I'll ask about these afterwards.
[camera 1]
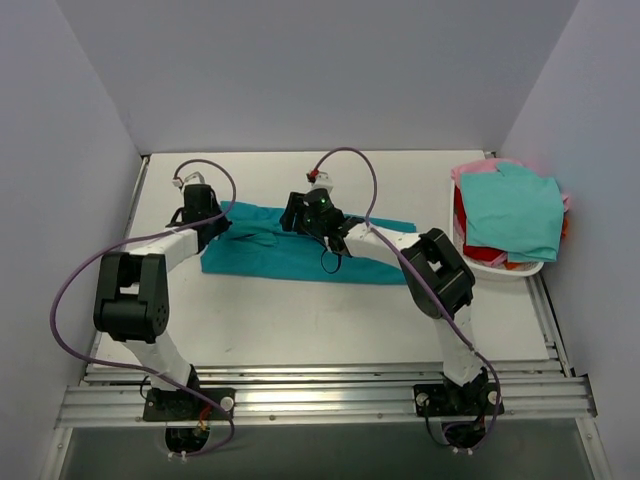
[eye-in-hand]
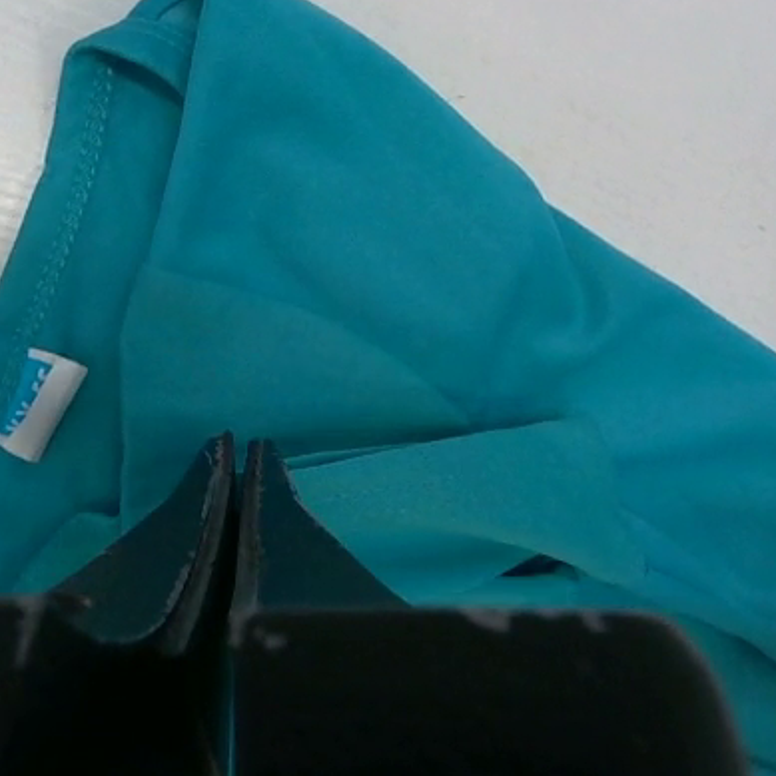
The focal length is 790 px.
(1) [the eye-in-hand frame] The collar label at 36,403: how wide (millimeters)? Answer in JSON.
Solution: {"answer_mm": 12}
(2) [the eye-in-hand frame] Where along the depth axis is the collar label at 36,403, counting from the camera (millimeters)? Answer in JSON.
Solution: {"answer_mm": 184}
